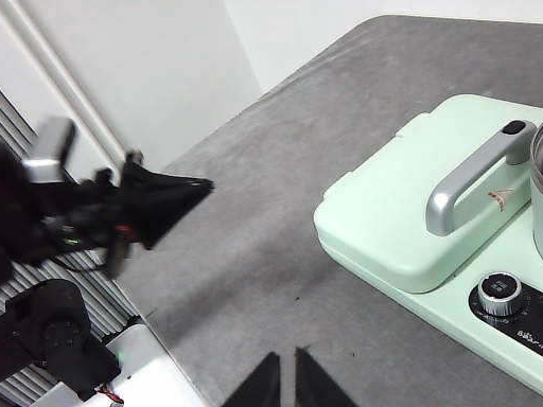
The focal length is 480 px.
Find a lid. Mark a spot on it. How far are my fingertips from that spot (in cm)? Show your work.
Where the fingertips would meet: at (289, 367), depth ≈ 12.3 cm
Lid: at (369, 217), depth ≈ 48.5 cm
Forward = object depth − fingertip depth = 48.5 − 12.3 = 36.2 cm
Right of the fingertips ≈ 8.5 cm
Down from the fingertips ≈ -6.5 cm
Total distance = √(forward² + right² + down²) = √(36.2² + 8.5² + (-6.5)²) = 37.7 cm
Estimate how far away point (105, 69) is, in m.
1.356
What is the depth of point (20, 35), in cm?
120.2
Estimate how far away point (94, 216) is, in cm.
39.3
